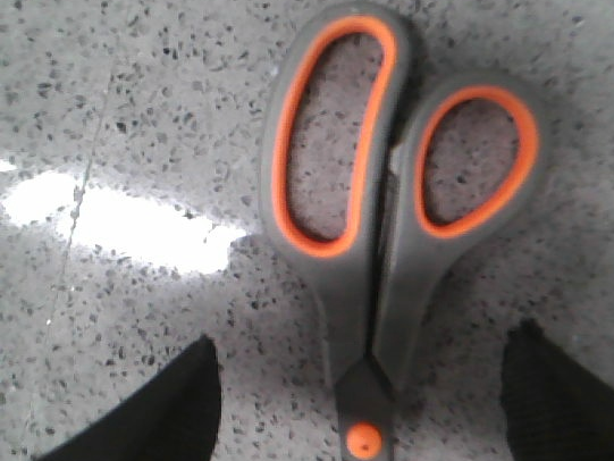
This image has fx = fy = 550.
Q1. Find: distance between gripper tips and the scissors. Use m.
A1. 0.044

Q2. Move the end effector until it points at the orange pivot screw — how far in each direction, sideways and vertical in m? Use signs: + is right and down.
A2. [-0.001, 0.044]

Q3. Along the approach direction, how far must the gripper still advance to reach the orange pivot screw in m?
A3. 0.030

